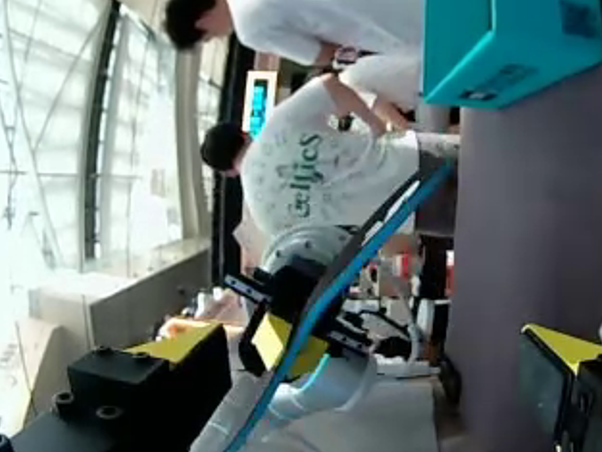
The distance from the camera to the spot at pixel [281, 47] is 3.9 ft.
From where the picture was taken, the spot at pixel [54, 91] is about 16.5 ft away.
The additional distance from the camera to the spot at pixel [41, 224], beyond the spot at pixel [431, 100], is 14.3 ft.
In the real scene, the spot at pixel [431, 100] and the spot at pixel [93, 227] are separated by 21.6 ft, point to point.
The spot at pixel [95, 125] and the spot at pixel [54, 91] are 3.2 ft apart.
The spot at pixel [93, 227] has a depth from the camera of 20.0 ft.
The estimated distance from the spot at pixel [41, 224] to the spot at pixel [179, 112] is 10.4 ft.
